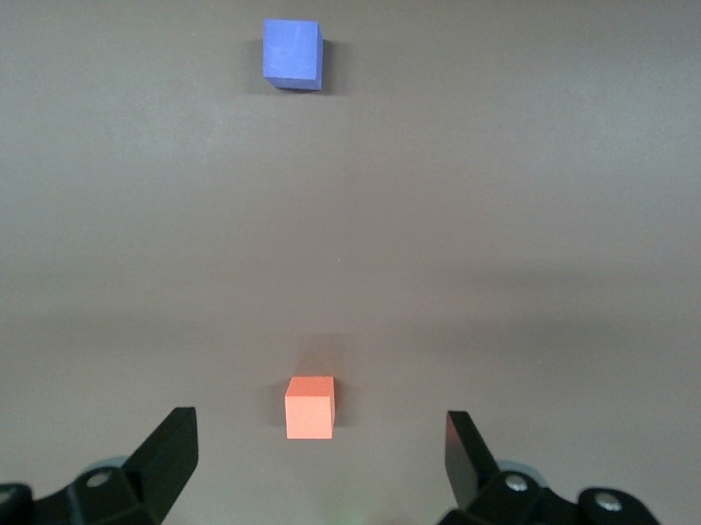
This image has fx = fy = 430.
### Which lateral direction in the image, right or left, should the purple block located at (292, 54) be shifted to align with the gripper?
right

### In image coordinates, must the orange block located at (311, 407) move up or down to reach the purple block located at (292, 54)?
up

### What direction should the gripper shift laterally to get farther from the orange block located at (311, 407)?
right

